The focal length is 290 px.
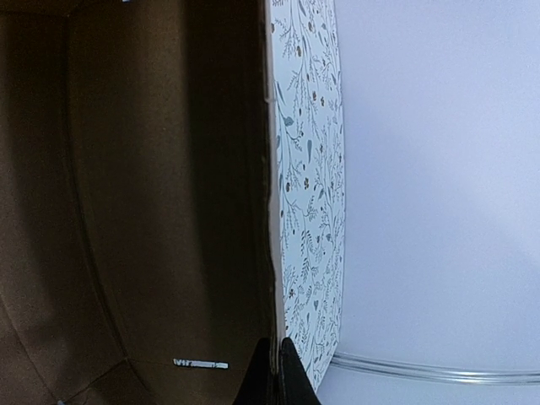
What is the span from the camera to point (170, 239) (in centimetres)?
12.7

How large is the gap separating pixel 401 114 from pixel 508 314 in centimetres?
53.4

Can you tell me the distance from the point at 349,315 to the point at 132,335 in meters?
0.628

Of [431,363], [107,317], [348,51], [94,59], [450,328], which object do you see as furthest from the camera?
[431,363]

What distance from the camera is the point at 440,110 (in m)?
0.465

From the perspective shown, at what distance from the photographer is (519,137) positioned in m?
0.401

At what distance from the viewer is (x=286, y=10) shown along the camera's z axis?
0.290m

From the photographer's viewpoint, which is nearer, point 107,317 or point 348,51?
point 107,317

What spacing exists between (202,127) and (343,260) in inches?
22.99

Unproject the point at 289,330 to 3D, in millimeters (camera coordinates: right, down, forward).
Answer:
(25, 174, 361)

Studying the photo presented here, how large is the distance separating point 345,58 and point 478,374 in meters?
0.852

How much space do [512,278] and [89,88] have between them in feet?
2.471

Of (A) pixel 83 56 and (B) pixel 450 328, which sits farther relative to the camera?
(B) pixel 450 328

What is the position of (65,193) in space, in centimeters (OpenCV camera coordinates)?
(-11.1, -0.4, 12.8)

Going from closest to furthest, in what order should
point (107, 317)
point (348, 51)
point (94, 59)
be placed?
point (94, 59) → point (107, 317) → point (348, 51)

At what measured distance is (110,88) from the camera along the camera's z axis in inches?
4.65

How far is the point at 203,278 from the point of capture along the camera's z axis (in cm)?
12.7

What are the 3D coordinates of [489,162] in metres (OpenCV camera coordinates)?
(0.423, -0.075, 0.443)

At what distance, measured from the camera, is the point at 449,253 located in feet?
1.720

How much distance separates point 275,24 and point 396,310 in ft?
2.097

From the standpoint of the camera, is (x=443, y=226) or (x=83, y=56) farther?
(x=443, y=226)

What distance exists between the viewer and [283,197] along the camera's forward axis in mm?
313

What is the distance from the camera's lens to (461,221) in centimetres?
49.7
